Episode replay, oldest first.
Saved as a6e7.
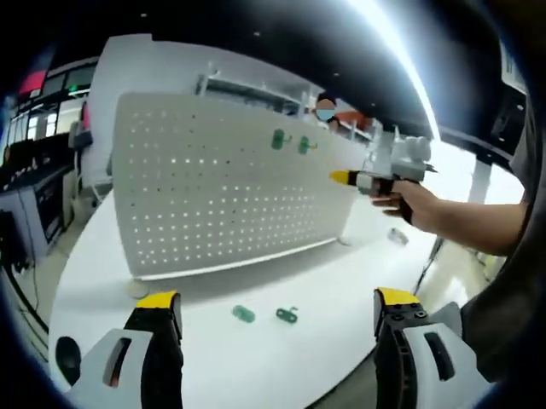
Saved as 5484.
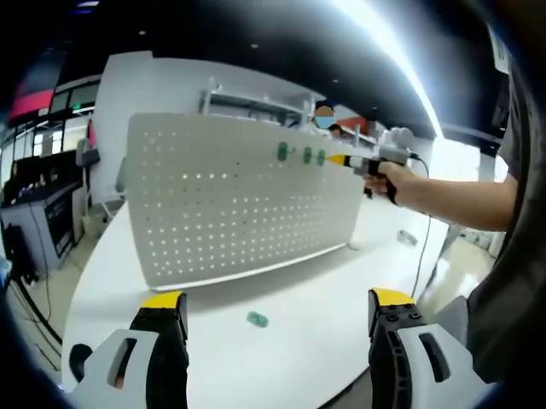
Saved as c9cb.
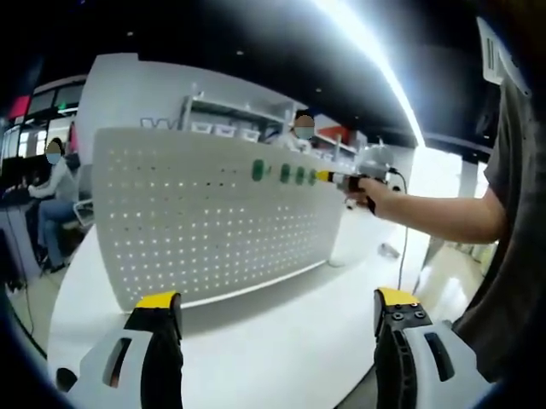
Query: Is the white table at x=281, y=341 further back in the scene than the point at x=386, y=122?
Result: No
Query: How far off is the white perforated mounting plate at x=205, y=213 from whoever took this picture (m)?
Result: 0.322
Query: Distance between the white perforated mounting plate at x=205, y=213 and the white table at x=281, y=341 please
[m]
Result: 0.303
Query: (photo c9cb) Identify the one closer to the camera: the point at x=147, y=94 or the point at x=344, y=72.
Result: point at x=147, y=94
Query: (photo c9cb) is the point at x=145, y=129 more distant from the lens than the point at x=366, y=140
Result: No
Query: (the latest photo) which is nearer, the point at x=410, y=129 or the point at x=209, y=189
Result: point at x=209, y=189
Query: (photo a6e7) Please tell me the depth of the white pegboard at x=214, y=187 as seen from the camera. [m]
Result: 0.330
